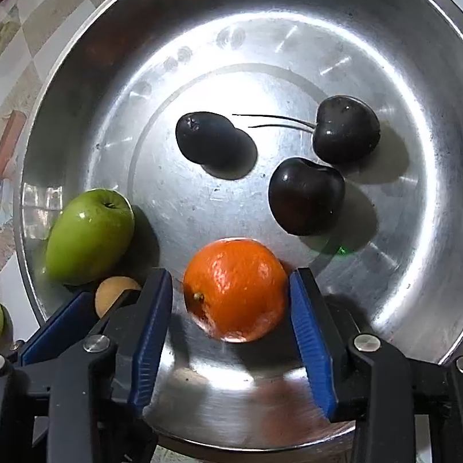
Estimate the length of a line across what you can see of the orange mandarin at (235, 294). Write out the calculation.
True size ≈ 3.8 cm
Edge pixels: (235, 238), (235, 342)
Apparent size = 342 − 238 = 104 px
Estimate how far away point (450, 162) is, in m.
0.116
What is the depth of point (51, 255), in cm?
15.7
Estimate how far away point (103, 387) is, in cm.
6.7
